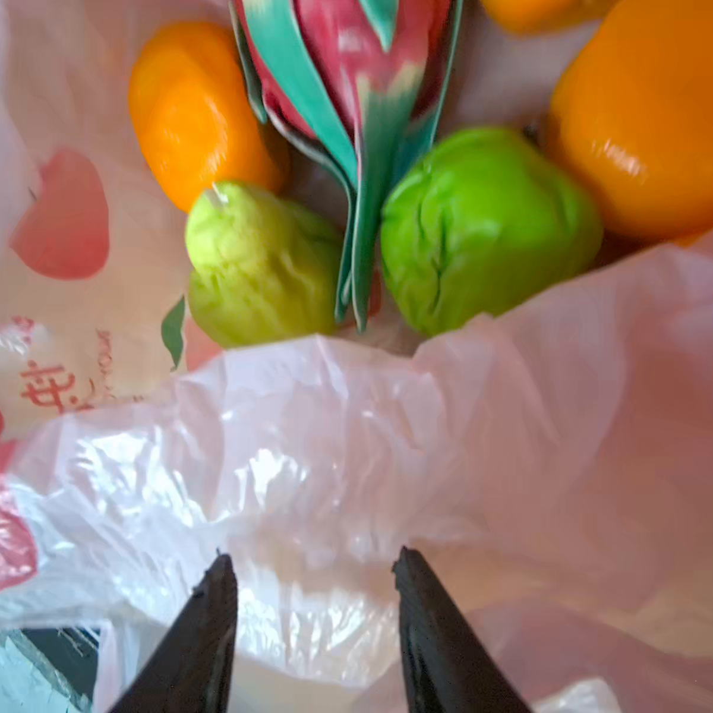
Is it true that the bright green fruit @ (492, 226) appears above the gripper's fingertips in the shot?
Yes.

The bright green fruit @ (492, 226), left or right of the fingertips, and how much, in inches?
right: 2.1

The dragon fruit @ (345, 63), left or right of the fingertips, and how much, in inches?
right: 0.4

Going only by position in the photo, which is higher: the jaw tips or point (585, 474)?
Point (585, 474).

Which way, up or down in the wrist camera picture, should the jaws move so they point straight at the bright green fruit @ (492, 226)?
up

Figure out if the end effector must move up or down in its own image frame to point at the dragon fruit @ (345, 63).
up

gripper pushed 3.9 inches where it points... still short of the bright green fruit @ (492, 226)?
No.

